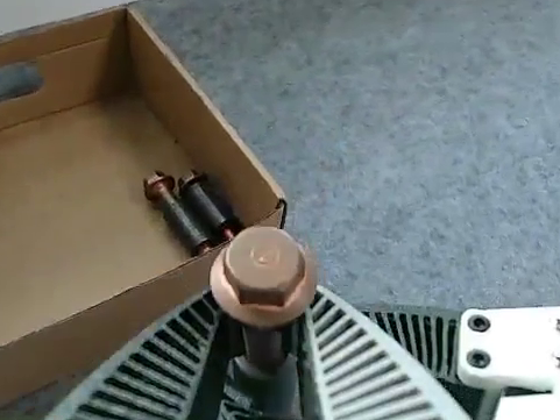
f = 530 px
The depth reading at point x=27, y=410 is 0.25 metres.
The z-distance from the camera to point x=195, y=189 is 0.30 metres.
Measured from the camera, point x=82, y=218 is 0.31 metres away.
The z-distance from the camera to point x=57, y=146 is 0.34 metres.
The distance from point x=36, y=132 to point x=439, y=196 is 0.27 metres.
